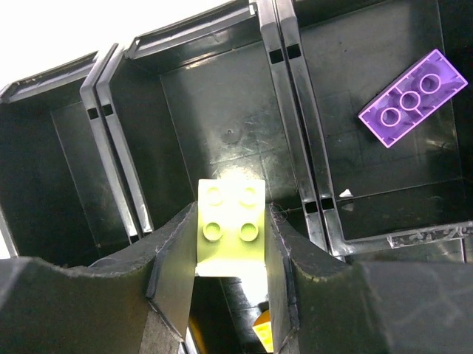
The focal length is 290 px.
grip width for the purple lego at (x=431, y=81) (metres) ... 0.03
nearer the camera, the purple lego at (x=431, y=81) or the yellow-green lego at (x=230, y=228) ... yellow-green lego
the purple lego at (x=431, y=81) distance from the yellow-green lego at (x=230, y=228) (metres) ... 0.17
